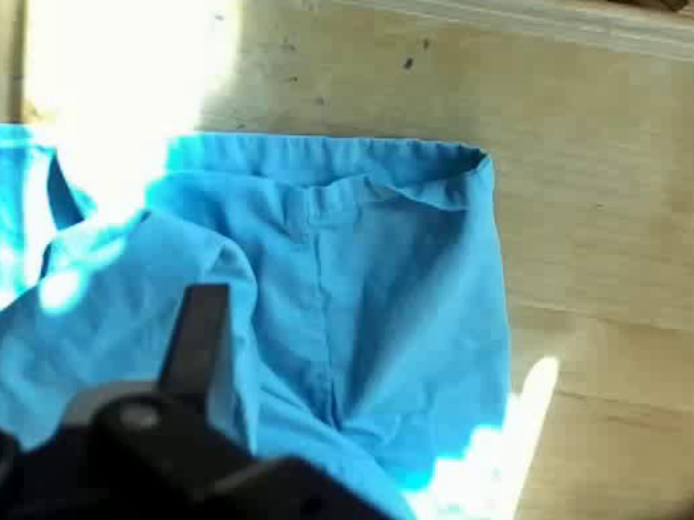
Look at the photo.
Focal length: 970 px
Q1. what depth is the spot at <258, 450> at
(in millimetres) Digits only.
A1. 486

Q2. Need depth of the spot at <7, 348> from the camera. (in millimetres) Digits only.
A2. 424

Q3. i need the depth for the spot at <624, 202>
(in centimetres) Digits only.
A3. 46.2

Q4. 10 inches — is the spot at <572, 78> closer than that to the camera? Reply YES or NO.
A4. NO

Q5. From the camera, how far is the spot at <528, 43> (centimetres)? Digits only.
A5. 42.8

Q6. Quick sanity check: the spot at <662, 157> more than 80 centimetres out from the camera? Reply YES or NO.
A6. NO

